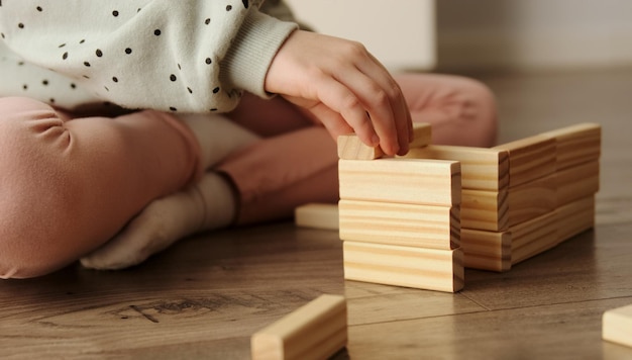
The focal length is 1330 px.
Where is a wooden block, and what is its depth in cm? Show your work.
Location: (401, 181)
Endpoints: (338, 178), (459, 183)
Span in the image = √((459 - 338)² + (183 - 178)²) = 121 px
Actual span ≈ 7.4 cm
Depth = focal length · actual span / span in the image = 1330 · 7.4 / 121 = 81.3 cm
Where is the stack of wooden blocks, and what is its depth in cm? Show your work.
Location: (525, 194)
Endpoints: (462, 225), (600, 154)
Span in the image = √((600 - 462)² + (225 - 154)²) = 155 px
Actual span ≈ 10.1 cm
Depth = focal length · actual span / span in the image = 1330 · 10.1 / 155 = 86.7 cm
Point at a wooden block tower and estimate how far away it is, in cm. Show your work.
Location: (401, 217)
Endpoints: (354, 137), (433, 288)
Span in the image = √((433 - 354)² + (288 - 137)²) = 170 px
Actual span ≈ 10.5 cm
Depth = focal length · actual span / span in the image = 1330 · 10.5 / 170 = 82.1 cm
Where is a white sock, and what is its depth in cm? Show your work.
Location: (168, 222)
Endpoints: (83, 265), (232, 190)
Span in the image = √((232 - 83)² + (265 - 190)²) = 167 px
Actual span ≈ 12.0 cm
Depth = focal length · actual span / span in the image = 1330 · 12.0 / 167 = 95.6 cm
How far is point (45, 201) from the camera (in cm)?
85.0
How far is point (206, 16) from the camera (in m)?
0.863
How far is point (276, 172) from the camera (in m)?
1.057
